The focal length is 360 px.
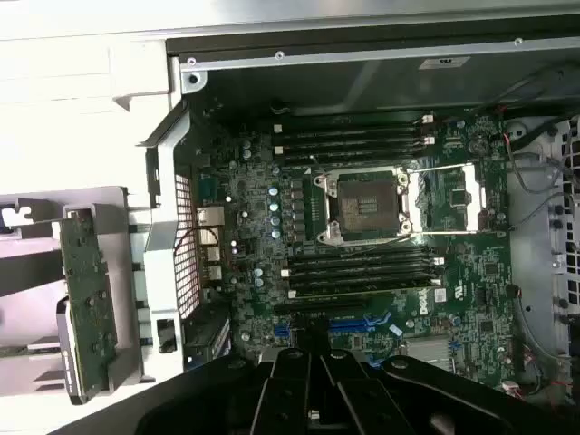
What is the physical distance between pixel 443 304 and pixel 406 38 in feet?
0.845

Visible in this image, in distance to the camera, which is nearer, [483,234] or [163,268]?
[163,268]

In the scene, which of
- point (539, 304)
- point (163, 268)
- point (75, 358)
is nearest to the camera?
point (163, 268)

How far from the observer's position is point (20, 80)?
1.186 ft

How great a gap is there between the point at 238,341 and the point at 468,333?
0.231 m

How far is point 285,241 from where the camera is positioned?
13.87 inches

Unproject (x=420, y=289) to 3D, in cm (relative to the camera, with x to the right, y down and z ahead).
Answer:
(13.0, 6.7, 35.2)

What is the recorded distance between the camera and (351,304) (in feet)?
1.155

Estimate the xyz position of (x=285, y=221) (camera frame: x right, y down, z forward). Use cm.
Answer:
(-0.4, 0.0, 35.1)

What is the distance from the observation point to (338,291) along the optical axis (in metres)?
0.349

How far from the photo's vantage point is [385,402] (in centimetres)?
8.0

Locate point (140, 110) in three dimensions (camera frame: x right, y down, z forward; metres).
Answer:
(-0.084, -0.064, 0.202)

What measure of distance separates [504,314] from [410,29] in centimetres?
29.7

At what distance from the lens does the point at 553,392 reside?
0.356m

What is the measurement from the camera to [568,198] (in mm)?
355

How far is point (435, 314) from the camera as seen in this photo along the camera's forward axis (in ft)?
1.169

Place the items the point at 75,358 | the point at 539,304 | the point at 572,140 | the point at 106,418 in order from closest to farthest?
the point at 106,418 < the point at 75,358 < the point at 572,140 < the point at 539,304

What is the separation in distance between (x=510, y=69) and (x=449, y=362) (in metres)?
0.269

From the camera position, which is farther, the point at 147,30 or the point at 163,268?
the point at 147,30

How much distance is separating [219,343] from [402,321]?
7.22 inches

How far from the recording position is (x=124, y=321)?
1.205 ft

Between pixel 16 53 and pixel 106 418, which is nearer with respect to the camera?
pixel 106 418

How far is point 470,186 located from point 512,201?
87 millimetres
